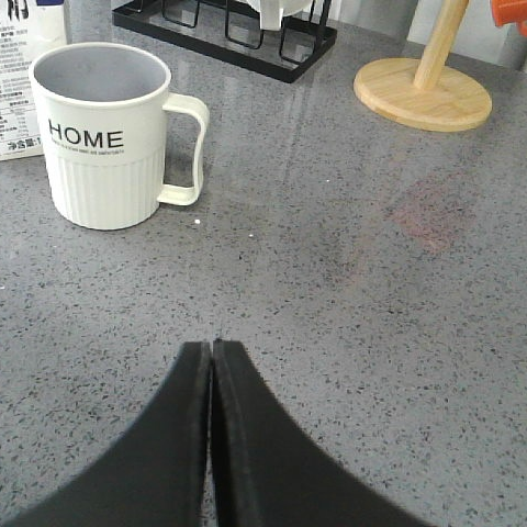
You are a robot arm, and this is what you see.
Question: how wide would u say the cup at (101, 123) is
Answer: About 10.2 centimetres

